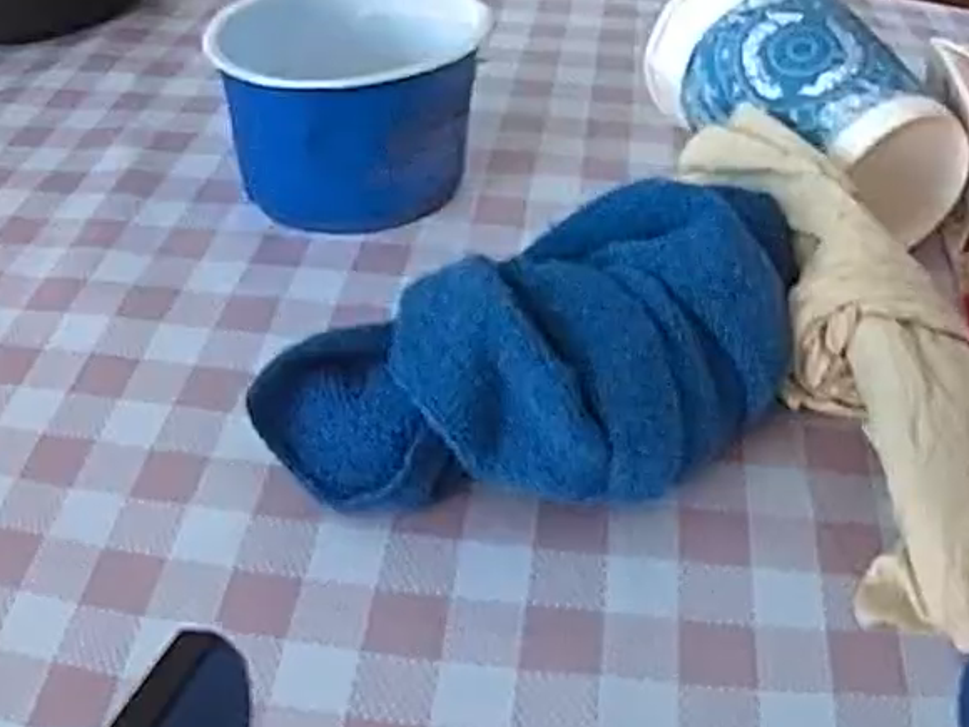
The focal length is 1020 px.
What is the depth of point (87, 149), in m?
0.309
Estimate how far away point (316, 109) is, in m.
0.250
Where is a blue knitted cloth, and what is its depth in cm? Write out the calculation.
Pixel: (608, 358)
Endpoints: (490, 261), (600, 501)
Span in the image = √((600 − 490)² + (501 − 261)²) = 264 px
True span ≈ 5.1 cm
Depth = focal length × true span ÷ span in the image = 1020 × 5.1 ÷ 264 = 19.7 cm
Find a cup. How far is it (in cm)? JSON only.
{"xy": [767, 34], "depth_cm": 27.7}
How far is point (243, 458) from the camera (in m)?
0.212
